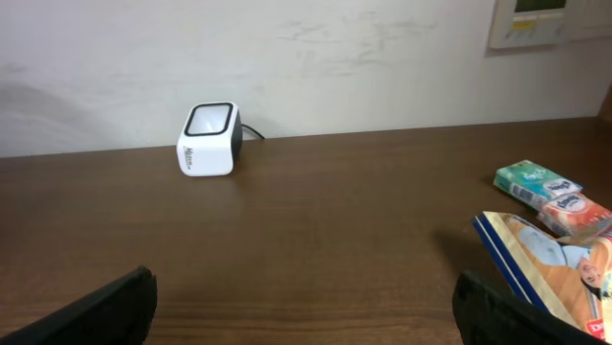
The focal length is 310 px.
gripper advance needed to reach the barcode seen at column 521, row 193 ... 26.5 cm
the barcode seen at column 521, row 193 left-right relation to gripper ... right
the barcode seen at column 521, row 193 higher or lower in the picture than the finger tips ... higher
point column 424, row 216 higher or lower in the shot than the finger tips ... higher
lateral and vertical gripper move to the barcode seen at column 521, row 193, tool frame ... right 26.8 cm; down 11.1 cm
